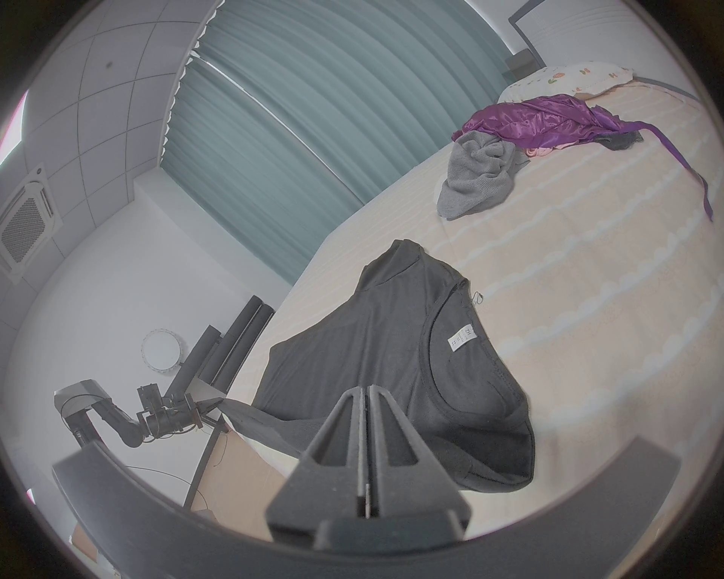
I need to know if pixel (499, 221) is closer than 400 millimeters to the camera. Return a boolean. True
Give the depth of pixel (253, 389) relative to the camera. 542 millimeters.
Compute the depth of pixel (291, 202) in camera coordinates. 1810 millimeters.
